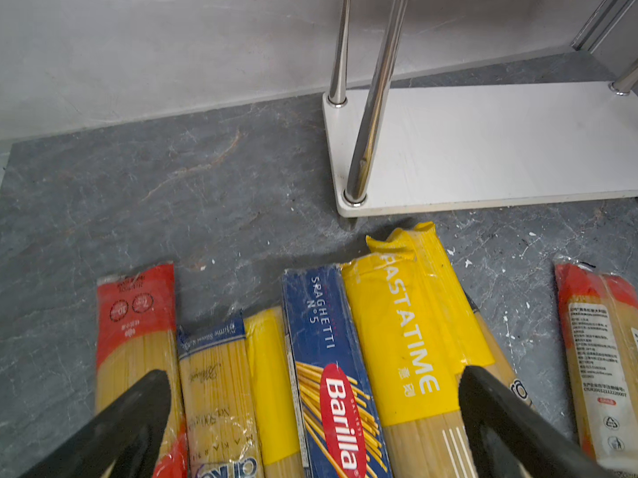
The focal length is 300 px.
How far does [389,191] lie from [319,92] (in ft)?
0.900

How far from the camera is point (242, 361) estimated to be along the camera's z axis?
1.004ft

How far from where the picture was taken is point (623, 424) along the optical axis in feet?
0.962

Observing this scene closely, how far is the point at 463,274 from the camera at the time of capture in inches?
15.40

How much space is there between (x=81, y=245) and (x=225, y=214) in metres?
0.184

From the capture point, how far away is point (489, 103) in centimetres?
43.9

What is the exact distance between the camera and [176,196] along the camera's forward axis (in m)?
0.421

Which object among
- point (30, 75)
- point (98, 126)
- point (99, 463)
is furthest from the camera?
point (98, 126)

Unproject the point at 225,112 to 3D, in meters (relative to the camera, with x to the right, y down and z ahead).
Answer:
(-0.159, -0.204, 0.496)

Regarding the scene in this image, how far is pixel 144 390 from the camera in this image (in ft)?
0.282

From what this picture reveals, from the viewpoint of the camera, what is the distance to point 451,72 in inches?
22.42

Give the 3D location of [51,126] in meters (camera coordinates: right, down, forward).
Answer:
(-0.438, -0.173, 0.472)

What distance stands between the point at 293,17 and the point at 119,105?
0.315 metres

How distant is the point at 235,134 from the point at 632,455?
1.873 feet

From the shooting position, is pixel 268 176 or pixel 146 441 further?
pixel 268 176

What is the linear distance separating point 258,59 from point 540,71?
56.5cm

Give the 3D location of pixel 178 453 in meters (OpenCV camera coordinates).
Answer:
(-0.125, 0.177, 0.277)

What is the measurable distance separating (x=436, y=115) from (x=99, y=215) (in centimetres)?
49.0

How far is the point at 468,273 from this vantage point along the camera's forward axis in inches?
15.44

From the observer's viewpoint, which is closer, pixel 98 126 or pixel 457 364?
pixel 457 364

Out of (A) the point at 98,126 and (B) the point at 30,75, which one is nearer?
(B) the point at 30,75

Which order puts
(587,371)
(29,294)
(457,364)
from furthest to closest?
(29,294) → (587,371) → (457,364)

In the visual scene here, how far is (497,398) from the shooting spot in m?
0.080
